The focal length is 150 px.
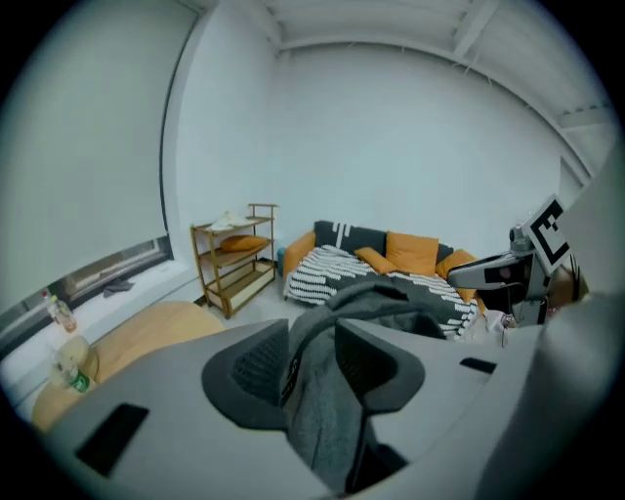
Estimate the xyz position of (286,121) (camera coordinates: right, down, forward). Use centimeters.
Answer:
(-40.3, -177.8, 168.4)

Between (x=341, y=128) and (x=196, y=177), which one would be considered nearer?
(x=196, y=177)

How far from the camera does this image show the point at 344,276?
4.316ft

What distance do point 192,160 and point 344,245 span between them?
1.79 metres

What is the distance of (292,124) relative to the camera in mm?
1682

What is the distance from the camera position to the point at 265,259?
2260 millimetres

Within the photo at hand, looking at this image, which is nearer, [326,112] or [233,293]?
[233,293]

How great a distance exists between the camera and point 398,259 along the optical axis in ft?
4.86

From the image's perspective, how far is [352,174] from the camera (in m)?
1.69

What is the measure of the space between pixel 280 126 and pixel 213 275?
2143mm

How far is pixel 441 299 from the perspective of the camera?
1030 millimetres

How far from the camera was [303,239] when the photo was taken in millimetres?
1638

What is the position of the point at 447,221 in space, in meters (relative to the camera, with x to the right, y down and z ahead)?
(1.650, -0.336, 1.470)

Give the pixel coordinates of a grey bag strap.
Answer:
(327,415)

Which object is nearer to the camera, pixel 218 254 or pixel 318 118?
pixel 218 254

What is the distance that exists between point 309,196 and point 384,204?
975mm

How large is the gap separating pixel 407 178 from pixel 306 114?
1.56 meters

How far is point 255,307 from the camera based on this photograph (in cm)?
143.5
